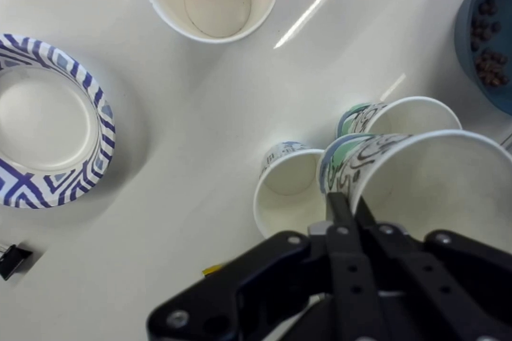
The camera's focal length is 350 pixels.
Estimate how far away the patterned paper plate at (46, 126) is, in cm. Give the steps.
Actual size ≈ 14.5 cm
Edge pixels: (46, 43), (46, 207)
Size in pixels = 207 − 43 = 164 px
Distance = focal length × actual size / size in pixels = 350 × 14.5 / 164 = 30.9 cm
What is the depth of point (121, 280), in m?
0.394
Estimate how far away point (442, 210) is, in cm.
19.0
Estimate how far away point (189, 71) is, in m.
0.340
